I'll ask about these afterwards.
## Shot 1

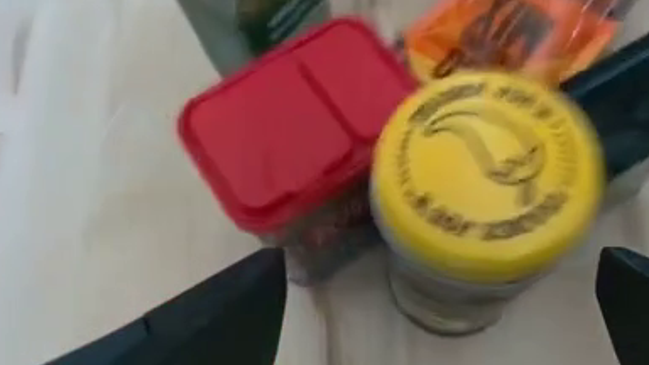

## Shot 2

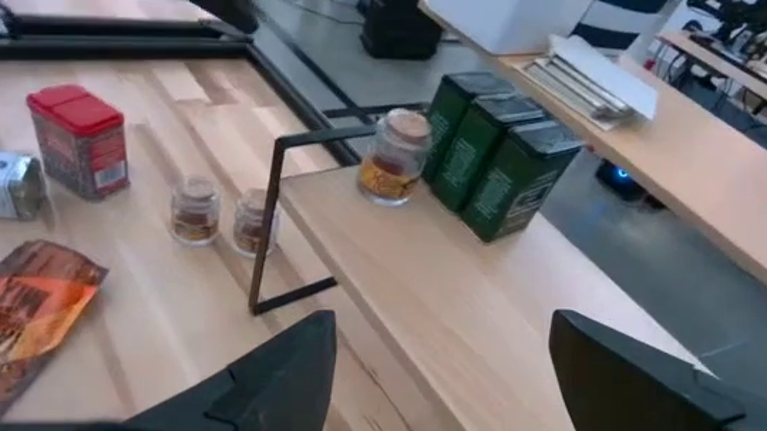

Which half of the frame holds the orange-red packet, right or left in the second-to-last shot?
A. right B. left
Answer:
A.
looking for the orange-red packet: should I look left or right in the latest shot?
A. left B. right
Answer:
A.
